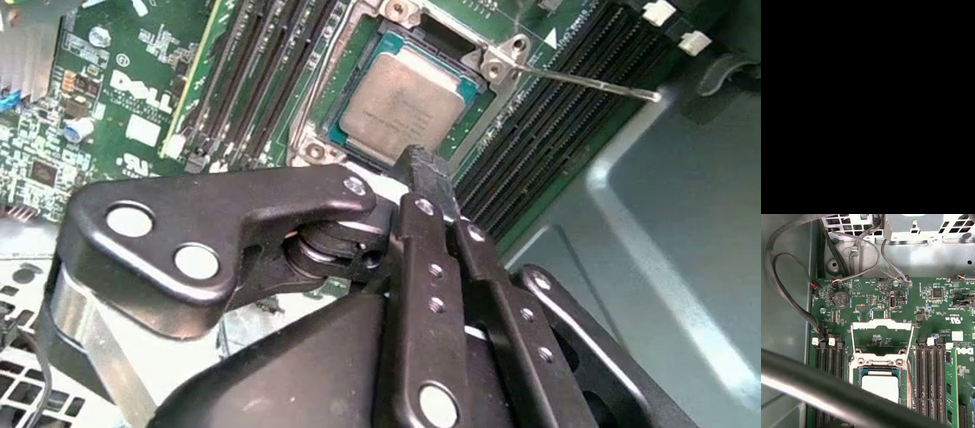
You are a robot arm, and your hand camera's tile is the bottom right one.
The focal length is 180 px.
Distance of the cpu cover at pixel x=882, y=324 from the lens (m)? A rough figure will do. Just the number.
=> 0.17
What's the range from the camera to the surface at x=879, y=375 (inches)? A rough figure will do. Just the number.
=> 8
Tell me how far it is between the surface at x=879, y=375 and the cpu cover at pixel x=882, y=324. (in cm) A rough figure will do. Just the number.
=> 7
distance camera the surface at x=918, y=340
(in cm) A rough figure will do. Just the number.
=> 22
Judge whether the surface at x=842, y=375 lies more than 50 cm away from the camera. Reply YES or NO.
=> NO
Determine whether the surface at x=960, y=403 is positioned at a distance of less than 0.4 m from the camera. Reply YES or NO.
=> YES
